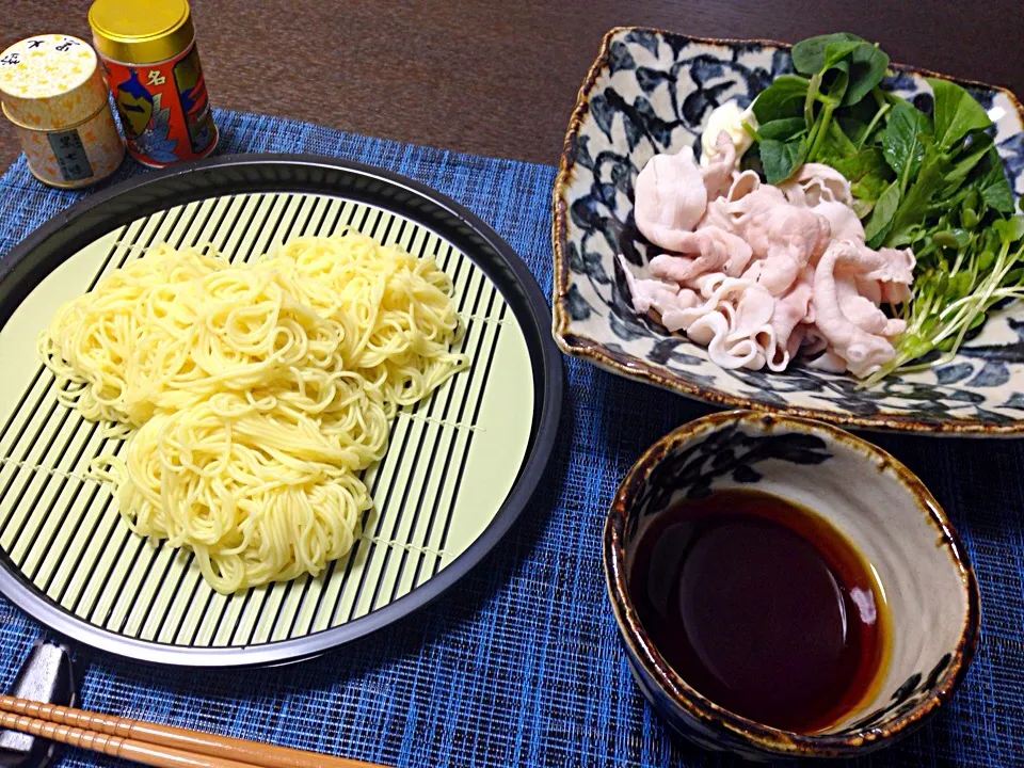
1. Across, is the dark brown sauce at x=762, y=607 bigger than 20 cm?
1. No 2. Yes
1
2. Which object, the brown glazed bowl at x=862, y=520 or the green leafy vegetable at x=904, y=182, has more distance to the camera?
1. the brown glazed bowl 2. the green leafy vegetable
2
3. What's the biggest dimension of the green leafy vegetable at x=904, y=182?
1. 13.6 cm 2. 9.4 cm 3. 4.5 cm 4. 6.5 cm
1
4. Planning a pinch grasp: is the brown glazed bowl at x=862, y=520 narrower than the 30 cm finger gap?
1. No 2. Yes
2
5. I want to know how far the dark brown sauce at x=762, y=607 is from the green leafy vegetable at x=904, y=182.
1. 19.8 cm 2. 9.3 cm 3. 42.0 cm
1
